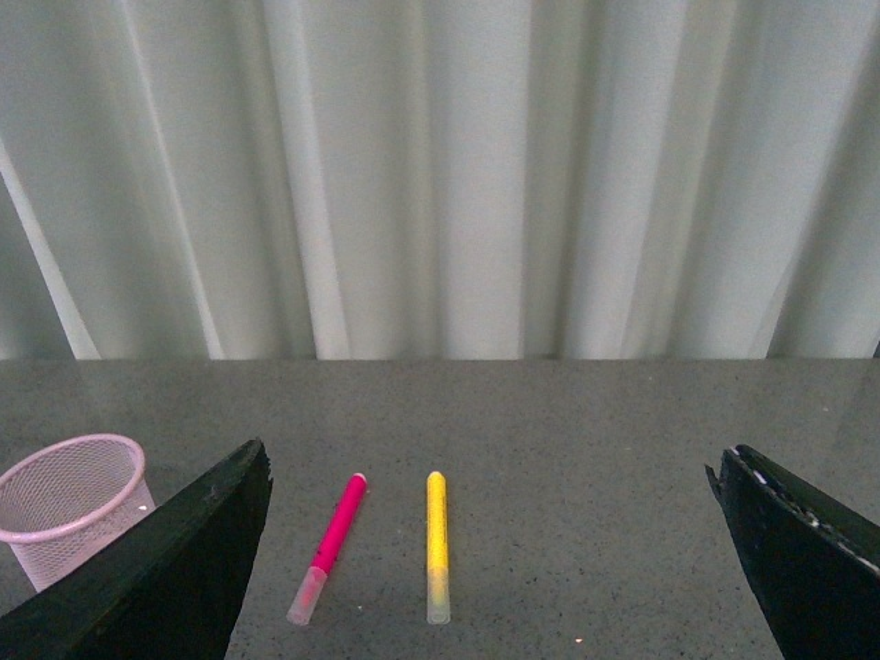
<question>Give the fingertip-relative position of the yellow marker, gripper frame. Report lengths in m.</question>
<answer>0.011 meters left / 0.262 meters down / 0.192 meters forward</answer>
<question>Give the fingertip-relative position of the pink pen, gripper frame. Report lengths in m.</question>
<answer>0.091 meters left / 0.265 meters down / 0.191 meters forward</answer>
